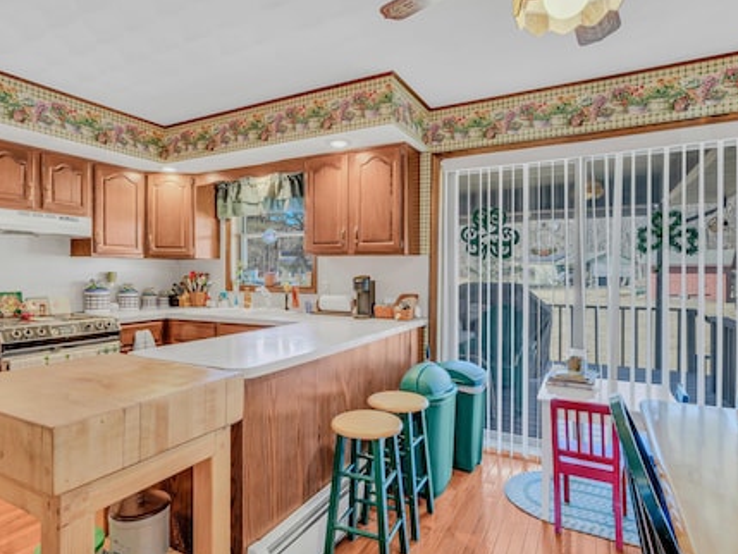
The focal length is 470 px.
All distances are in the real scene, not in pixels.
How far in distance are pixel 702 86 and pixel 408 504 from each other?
2857 mm

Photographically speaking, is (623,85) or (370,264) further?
(370,264)

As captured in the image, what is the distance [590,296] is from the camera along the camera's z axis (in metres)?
3.07

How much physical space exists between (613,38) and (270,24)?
176 cm

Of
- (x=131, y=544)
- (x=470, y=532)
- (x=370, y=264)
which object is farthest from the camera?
(x=370, y=264)

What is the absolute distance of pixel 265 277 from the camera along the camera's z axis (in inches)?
166

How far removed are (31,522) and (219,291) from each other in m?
2.43

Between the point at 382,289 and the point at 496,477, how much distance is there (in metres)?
1.52

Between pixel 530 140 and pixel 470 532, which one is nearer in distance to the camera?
pixel 470 532

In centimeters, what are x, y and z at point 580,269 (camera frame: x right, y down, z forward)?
(135, -5, 310)

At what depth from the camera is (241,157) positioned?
12.2ft

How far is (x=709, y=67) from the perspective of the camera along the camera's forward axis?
2.78 meters

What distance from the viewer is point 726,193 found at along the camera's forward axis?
281cm

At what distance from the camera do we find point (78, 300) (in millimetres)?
3821

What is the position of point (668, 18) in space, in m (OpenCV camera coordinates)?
(1.41, -1.23, 2.32)

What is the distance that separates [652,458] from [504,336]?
197 centimetres

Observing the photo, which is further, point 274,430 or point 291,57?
point 291,57

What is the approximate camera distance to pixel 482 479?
294 cm

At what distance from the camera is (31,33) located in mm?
2337

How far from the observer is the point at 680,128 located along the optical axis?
9.38ft

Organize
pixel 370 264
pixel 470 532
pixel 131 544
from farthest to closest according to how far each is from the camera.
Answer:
pixel 370 264 > pixel 470 532 > pixel 131 544

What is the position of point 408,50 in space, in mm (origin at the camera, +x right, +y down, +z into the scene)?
(207, -1245, 2604)

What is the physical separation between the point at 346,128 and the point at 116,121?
1.94 m
